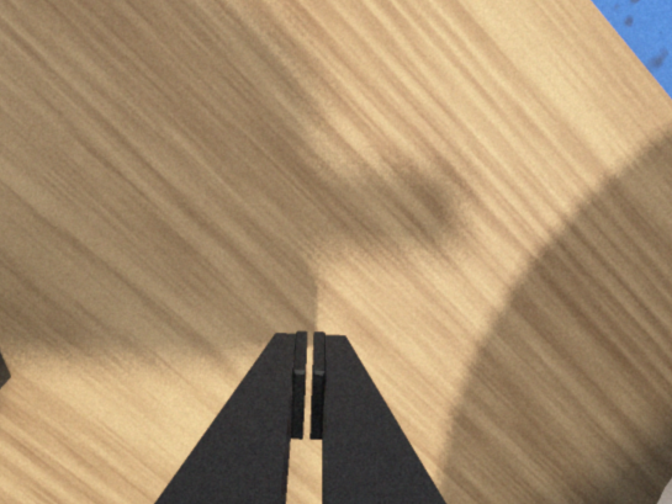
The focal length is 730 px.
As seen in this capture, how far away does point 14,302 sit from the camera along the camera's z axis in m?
0.14

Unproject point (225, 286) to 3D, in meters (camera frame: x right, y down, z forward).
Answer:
(-0.022, 0.007, 0.145)

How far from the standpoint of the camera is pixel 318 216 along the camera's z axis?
0.463 feet

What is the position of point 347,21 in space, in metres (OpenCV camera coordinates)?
(0.002, -0.041, 0.131)

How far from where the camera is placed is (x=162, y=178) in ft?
0.45

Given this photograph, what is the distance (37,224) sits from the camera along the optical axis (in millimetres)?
140

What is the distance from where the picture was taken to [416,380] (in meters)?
0.15

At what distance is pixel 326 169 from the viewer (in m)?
0.14

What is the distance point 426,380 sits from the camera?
15.1cm

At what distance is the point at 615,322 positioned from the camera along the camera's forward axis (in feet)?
0.49

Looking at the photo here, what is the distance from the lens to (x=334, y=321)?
0.15 meters
